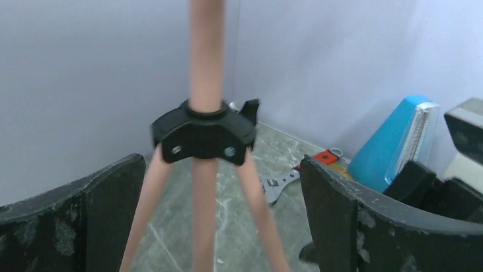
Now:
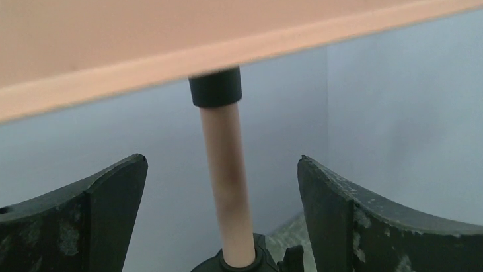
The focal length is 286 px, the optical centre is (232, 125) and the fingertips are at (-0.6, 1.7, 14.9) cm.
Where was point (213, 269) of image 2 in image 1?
[180, 117]
